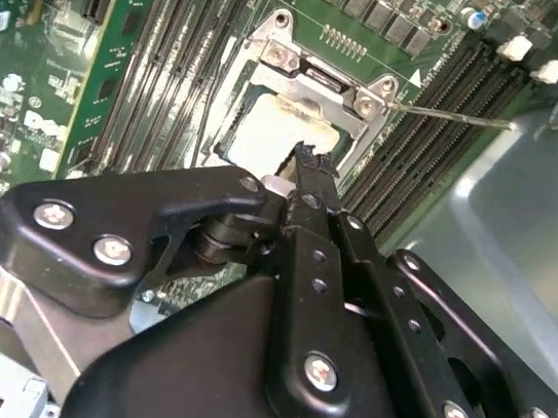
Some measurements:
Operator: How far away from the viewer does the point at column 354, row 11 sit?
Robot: 16.0 centimeters
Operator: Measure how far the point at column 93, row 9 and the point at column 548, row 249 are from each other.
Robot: 20.1 centimeters
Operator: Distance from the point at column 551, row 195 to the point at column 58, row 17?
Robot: 21.7 centimeters
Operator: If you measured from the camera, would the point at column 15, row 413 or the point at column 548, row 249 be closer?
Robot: the point at column 548, row 249
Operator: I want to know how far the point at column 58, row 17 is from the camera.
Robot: 16.6 centimeters
